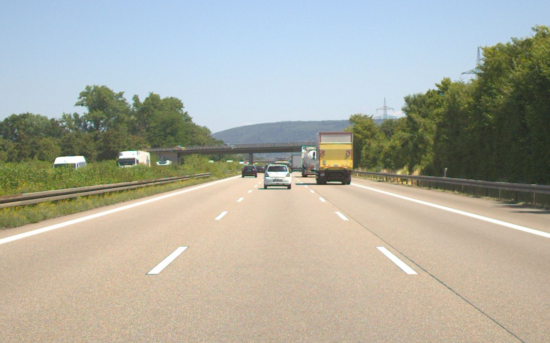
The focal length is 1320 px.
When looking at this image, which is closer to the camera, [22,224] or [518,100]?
[22,224]

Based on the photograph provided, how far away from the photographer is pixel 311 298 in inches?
588

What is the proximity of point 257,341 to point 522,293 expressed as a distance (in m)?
5.31

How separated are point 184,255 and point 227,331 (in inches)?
387

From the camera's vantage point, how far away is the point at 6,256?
2112 cm

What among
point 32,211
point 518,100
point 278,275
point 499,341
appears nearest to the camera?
point 499,341

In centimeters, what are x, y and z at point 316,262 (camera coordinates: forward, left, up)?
(2006, -63, -138)

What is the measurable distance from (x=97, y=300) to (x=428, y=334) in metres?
4.43

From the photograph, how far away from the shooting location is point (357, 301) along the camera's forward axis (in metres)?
14.6

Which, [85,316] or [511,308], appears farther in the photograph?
[511,308]

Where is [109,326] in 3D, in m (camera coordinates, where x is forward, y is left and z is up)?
(12.29, 1.54, -1.43)

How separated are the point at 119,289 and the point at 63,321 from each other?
3050mm

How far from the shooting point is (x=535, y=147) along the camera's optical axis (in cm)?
6624

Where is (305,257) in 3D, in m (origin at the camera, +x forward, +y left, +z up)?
(21.14, -0.49, -1.37)

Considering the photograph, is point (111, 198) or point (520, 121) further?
point (520, 121)

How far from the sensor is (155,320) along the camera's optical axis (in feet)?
41.9

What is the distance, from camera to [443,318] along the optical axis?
13.0 m

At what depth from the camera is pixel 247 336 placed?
11.7 m

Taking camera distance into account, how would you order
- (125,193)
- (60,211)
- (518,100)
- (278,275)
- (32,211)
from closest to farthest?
(278,275) → (32,211) → (60,211) → (125,193) → (518,100)

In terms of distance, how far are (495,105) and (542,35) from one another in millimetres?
7442

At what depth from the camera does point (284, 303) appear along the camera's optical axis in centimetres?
1439

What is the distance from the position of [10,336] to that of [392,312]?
13.1ft

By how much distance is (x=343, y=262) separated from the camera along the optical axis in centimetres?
2010
